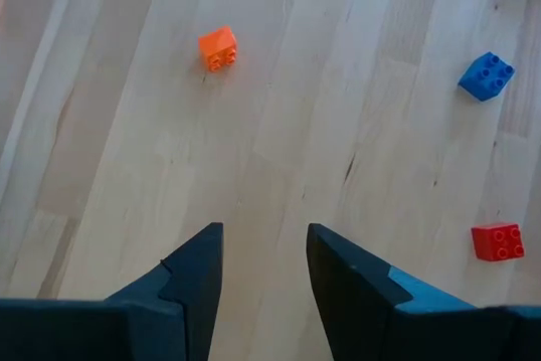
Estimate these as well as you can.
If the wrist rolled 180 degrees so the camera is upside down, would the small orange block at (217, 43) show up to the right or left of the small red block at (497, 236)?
right
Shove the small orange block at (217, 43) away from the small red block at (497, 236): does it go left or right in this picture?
left
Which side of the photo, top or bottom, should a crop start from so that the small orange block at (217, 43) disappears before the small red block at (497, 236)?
top
